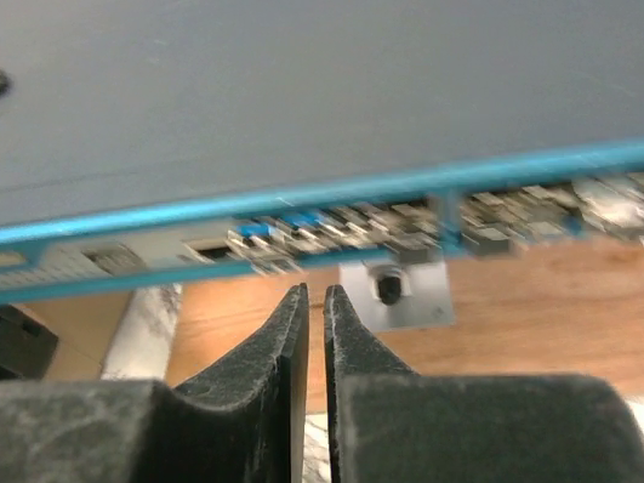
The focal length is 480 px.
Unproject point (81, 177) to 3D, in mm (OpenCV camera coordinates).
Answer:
(-75, -20, 150)

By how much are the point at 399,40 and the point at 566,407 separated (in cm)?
14.3

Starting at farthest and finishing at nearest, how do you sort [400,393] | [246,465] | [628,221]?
[628,221], [246,465], [400,393]

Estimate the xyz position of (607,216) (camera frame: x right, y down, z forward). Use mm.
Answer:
(71, -6, 115)

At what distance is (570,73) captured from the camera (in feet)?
0.425

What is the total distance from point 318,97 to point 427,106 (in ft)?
0.111

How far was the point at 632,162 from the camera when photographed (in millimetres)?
115

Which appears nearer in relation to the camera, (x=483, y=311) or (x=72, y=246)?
(x=72, y=246)

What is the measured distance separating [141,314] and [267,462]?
18.65 inches

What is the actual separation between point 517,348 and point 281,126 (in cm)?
31.7

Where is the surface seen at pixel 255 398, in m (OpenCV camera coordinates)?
(-0.010, 0.023, 0.070)

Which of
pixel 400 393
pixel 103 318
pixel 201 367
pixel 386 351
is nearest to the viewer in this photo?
pixel 400 393

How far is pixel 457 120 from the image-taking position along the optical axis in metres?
0.129

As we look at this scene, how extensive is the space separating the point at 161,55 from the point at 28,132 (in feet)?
0.179

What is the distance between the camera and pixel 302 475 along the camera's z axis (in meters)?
0.375

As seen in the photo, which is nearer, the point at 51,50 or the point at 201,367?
the point at 51,50

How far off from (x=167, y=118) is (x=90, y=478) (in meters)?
0.141

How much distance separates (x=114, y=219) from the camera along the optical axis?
13.8 centimetres

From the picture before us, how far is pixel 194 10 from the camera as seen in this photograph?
0.190 meters

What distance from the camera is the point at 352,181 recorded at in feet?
0.416

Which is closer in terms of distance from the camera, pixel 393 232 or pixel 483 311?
pixel 393 232

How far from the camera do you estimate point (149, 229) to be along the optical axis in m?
0.147

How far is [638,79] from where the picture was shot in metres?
0.123
